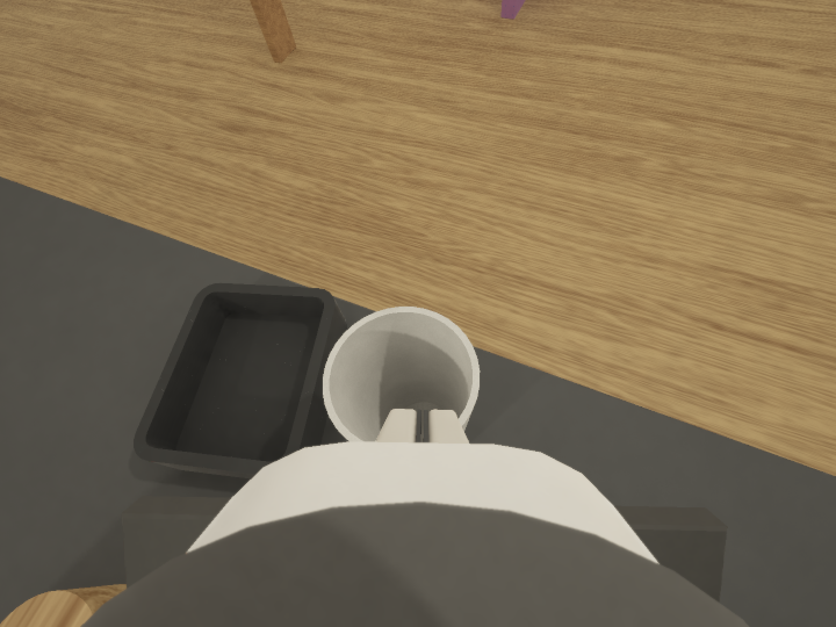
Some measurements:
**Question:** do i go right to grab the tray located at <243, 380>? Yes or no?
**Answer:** No

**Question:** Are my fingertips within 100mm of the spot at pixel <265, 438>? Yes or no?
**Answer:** No

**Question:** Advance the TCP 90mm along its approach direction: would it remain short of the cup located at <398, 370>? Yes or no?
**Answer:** Yes

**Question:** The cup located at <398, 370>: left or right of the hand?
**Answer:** Left

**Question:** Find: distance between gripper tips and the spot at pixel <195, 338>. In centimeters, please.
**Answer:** 24.2cm

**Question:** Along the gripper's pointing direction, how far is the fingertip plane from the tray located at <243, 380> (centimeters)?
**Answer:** 18.1cm

